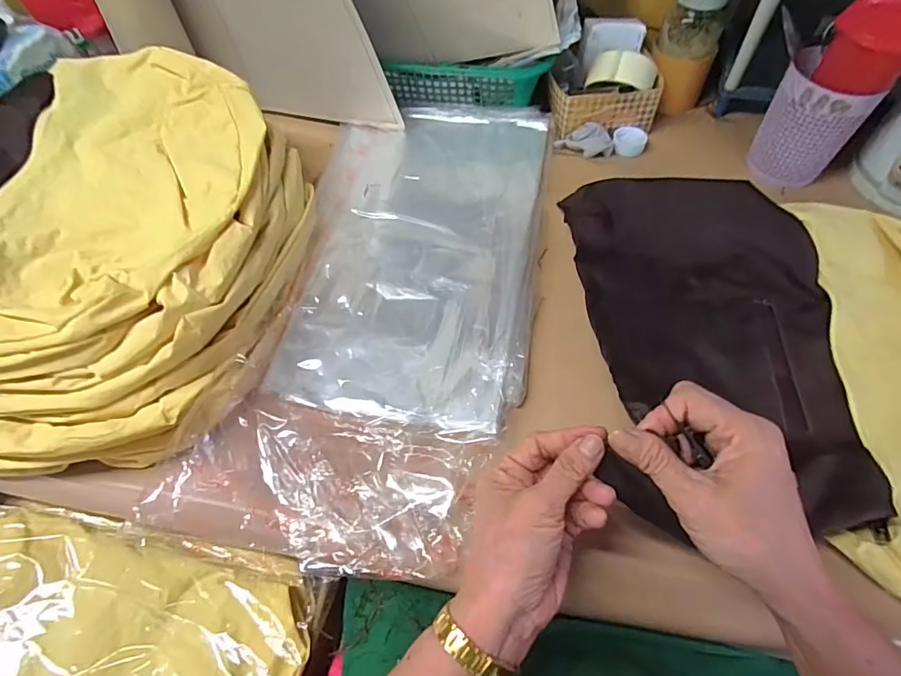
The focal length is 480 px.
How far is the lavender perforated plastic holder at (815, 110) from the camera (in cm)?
53.4
